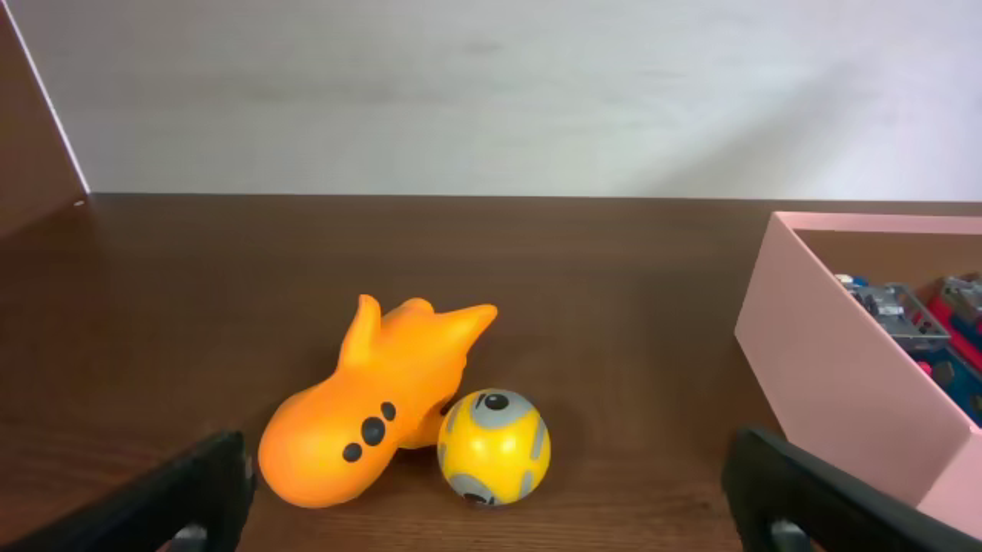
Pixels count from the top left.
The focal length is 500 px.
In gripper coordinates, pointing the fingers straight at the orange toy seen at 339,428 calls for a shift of 71 mm to the left and 96 mm down.
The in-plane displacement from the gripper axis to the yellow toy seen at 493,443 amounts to 1 mm to the right and 105 mm down.
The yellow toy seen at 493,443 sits 152 mm from the gripper's fingertips.
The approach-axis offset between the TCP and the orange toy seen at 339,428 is 109 mm.
